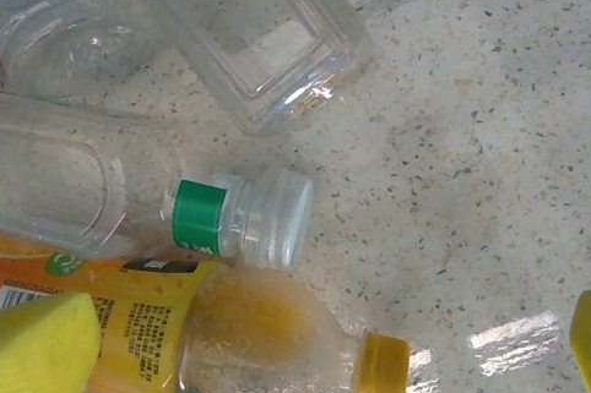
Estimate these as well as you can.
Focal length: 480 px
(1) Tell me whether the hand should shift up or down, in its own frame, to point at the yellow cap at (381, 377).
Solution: down
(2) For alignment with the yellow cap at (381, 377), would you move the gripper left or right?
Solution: right
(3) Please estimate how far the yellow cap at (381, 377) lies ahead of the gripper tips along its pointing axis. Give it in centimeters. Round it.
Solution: 5 centimeters
